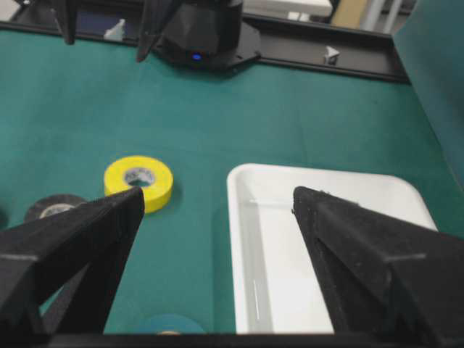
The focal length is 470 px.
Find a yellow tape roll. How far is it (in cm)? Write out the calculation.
Location: (143, 172)
Endpoints: (108, 167), (170, 194)
Size in the image = √((170 − 108)² + (194 − 167)²) = 68 px
Physical size ≈ 7.0 cm
Distance = focal length × physical size ÷ size in the image = 470 × 7.0 ÷ 68 = 48.4 cm
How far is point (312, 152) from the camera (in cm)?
62.2
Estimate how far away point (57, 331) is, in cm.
11.4
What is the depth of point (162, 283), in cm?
43.4
